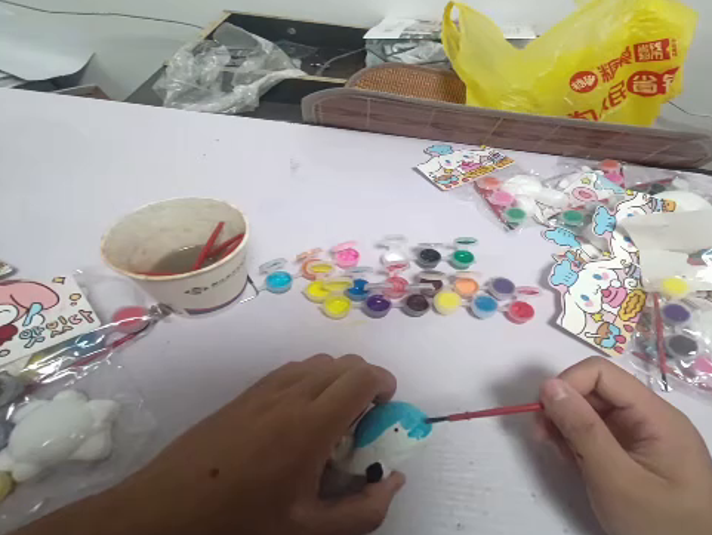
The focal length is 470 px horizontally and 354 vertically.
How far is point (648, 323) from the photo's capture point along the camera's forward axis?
0.326 m

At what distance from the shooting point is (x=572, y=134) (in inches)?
16.03

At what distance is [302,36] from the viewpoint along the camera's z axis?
794 mm

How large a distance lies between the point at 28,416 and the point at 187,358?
0.072 meters

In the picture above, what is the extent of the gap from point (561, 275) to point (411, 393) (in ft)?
0.508

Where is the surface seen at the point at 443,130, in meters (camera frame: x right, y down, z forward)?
(0.088, -0.182, 0.441)

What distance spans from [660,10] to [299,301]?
1.884 ft

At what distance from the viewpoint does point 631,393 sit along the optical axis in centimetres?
23.0

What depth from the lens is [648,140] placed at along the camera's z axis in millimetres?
399

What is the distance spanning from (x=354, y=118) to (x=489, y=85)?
20.5cm

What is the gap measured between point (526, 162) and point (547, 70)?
18.0 centimetres

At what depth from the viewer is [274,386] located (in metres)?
0.262

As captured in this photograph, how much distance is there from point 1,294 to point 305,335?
0.172 metres

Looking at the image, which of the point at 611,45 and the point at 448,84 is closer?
the point at 611,45

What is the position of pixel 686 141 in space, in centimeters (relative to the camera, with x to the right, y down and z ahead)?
(31.8, -15.5, 38.9)

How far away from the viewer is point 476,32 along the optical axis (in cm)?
49.6

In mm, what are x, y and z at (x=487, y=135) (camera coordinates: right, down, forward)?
(134, -176, 441)

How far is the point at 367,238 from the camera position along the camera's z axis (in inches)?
14.97

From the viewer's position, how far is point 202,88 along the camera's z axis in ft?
2.007
